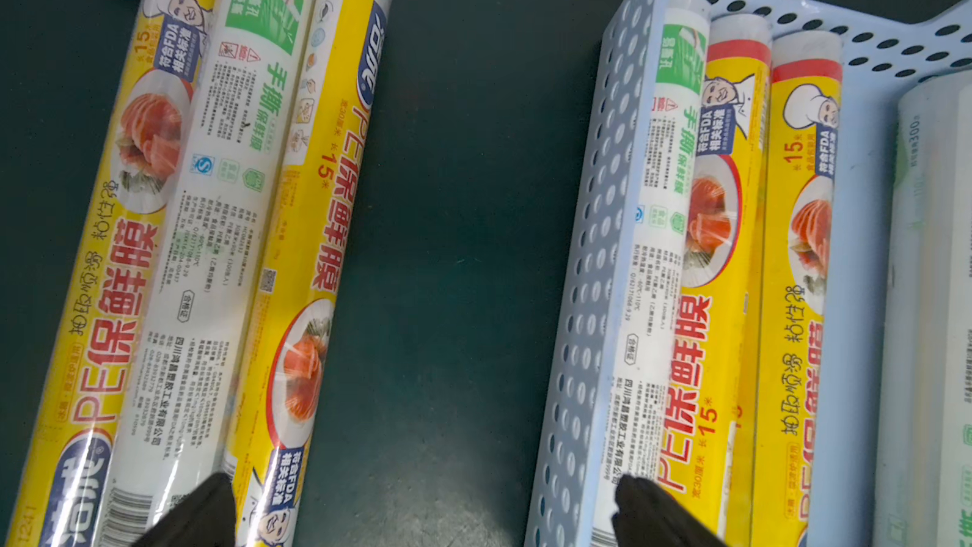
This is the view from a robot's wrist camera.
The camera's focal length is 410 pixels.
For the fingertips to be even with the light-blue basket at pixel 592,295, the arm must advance 0.10 meters.
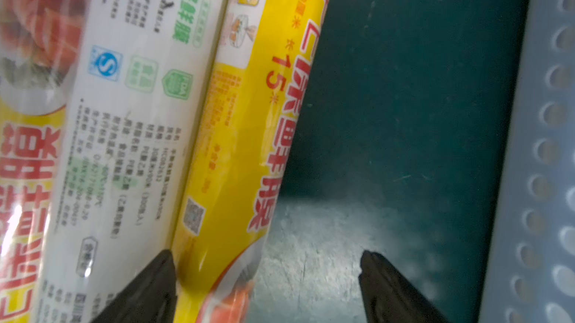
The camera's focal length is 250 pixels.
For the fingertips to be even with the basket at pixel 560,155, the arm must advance 0.02 meters.
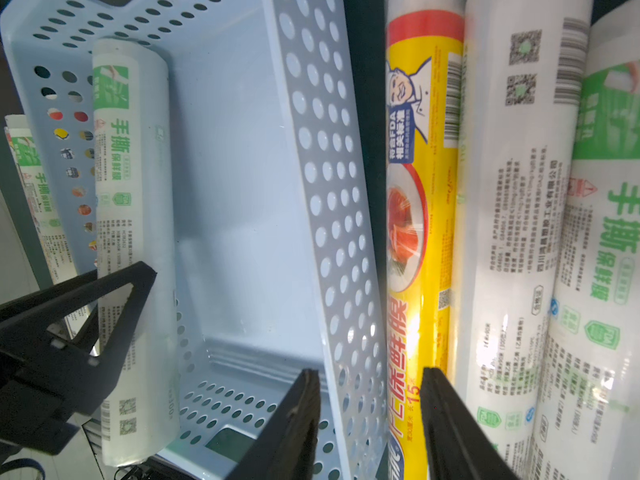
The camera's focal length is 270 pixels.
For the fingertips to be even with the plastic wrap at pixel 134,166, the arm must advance 0.14 meters.
